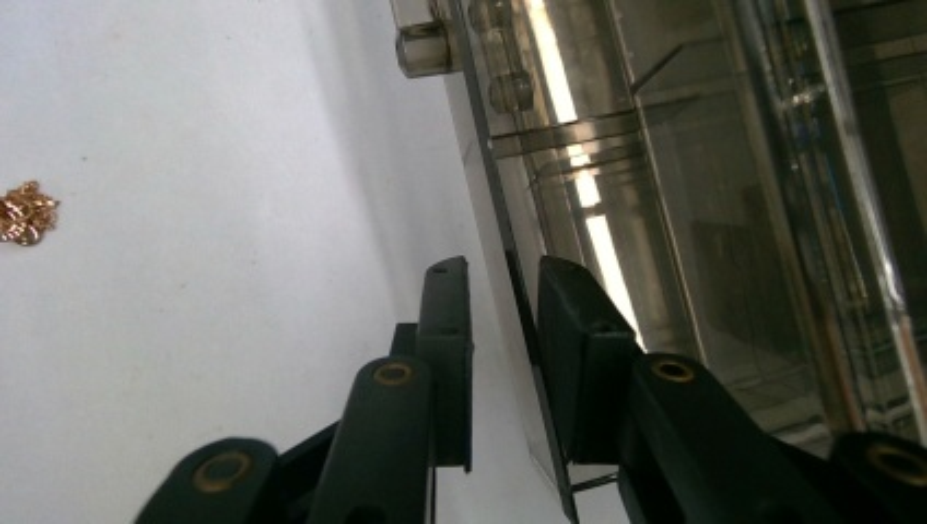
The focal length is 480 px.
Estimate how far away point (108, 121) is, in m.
0.149
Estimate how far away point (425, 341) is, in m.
0.075
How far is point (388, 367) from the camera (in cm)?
7.1
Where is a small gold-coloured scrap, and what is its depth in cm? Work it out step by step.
Position in the image: (27, 206)
Endpoints: (29, 182), (29, 245)
Apparent span = 245 - 182 = 63 px
Actual span ≈ 2.0 cm
Depth = focal length * actual span / apparent span = 480 * 2.0 / 63 = 15.2 cm
